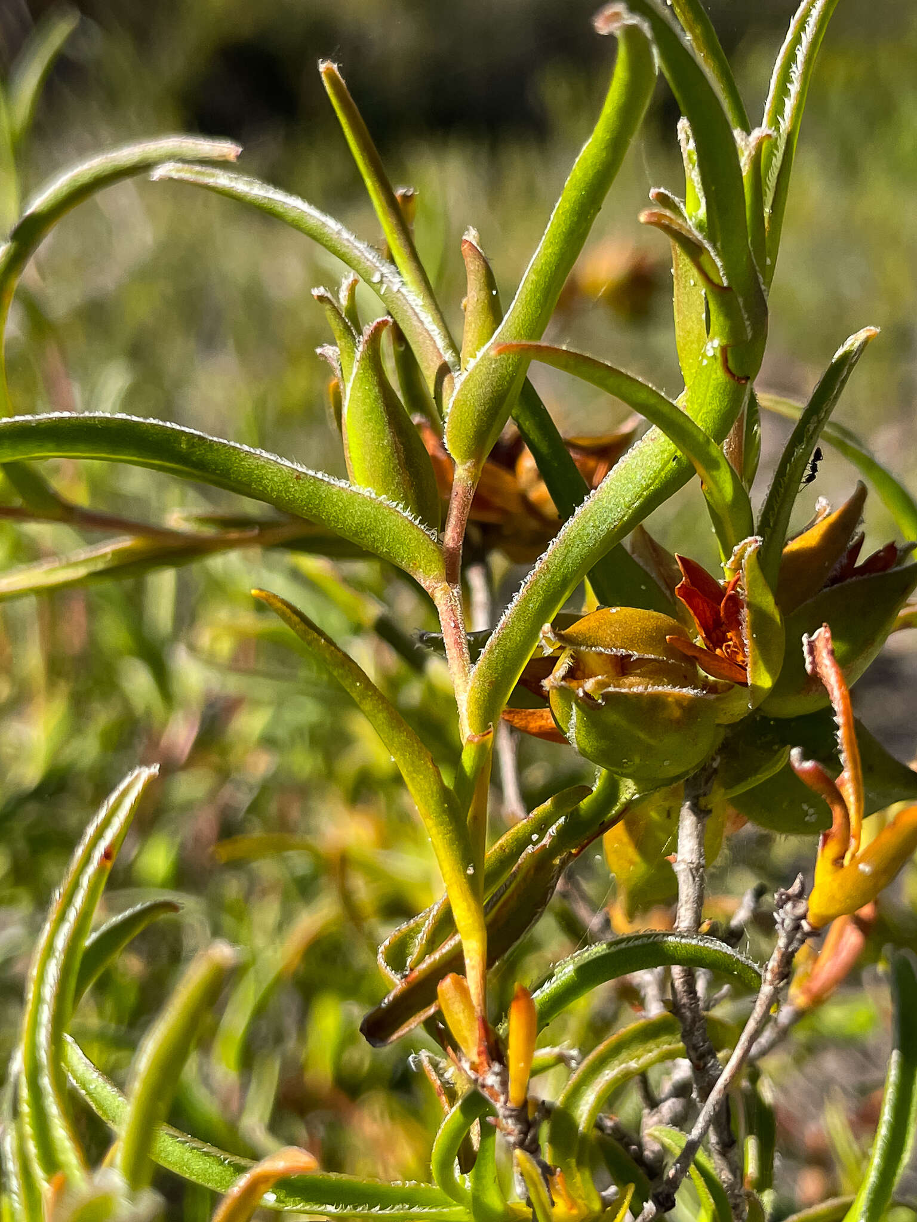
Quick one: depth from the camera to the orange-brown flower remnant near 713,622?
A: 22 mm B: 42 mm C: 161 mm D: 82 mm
D
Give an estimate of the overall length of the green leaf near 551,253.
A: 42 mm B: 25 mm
B
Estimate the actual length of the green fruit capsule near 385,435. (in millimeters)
12 mm
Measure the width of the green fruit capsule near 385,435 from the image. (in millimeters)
5 mm
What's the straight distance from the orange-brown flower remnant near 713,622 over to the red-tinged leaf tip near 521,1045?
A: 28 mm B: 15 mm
A
